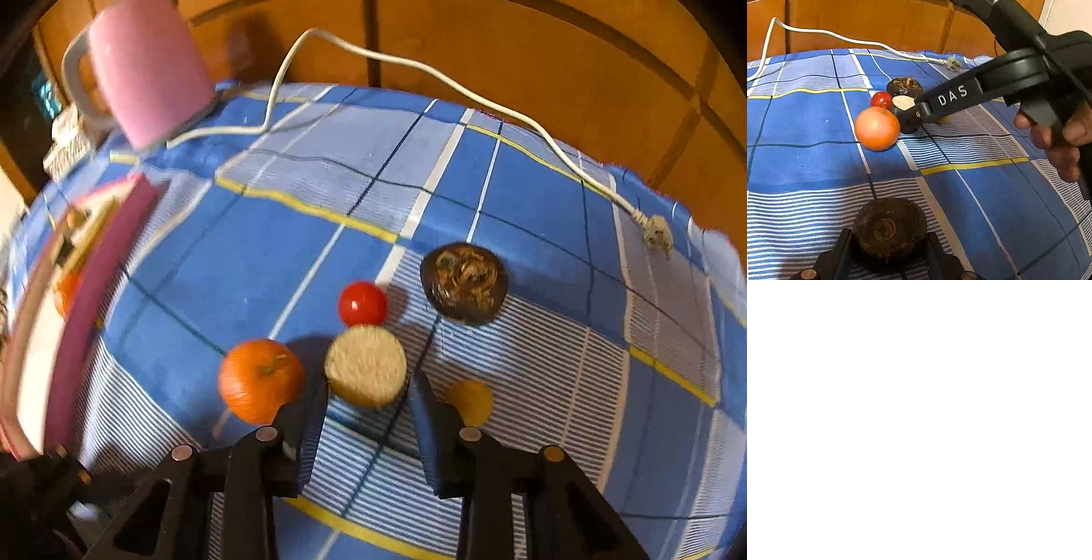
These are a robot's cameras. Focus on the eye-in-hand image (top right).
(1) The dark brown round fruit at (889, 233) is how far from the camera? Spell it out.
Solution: four inches
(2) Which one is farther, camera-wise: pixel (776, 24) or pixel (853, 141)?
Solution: pixel (776, 24)
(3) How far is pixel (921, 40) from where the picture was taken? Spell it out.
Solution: twenty inches
